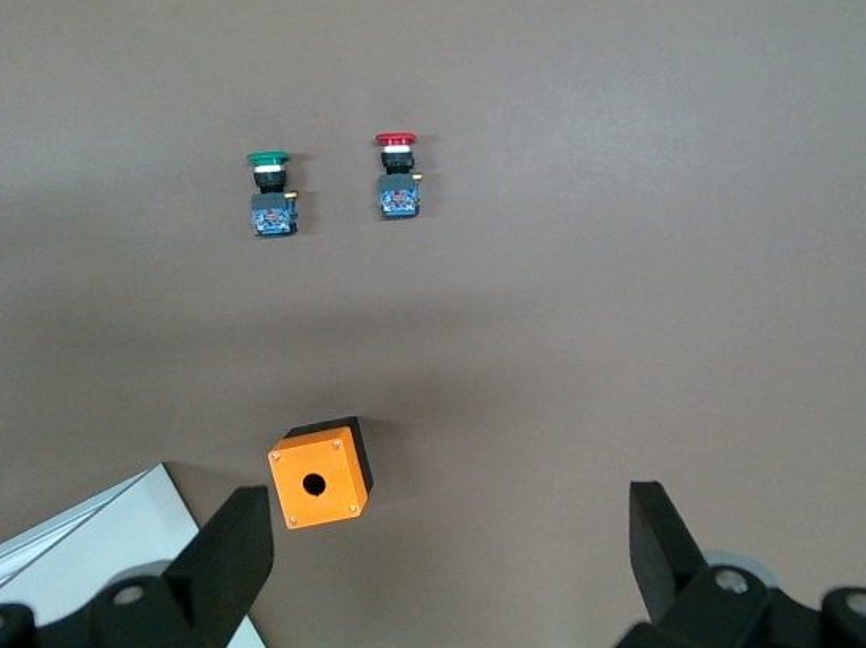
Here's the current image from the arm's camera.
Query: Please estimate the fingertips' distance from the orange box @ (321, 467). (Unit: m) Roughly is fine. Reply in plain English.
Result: 0.45 meters.
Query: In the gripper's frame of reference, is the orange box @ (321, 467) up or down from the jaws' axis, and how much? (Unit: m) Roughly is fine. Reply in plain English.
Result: Shift 0.17 meters down.
